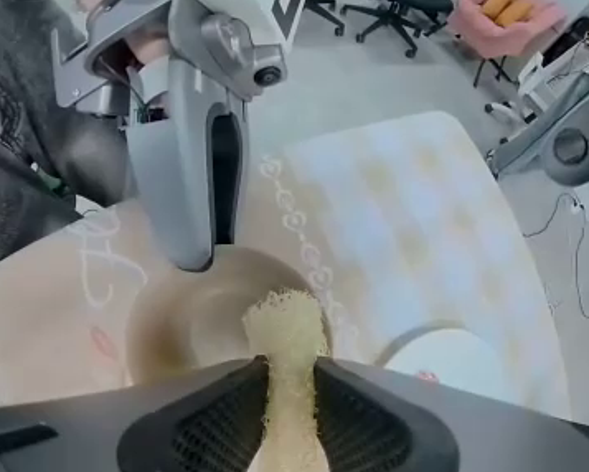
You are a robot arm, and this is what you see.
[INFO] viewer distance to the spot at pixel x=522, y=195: 136.7 cm
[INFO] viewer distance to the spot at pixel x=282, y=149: 22.3 cm
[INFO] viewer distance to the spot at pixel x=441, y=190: 23.3 cm
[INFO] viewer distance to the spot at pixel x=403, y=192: 22.6 cm
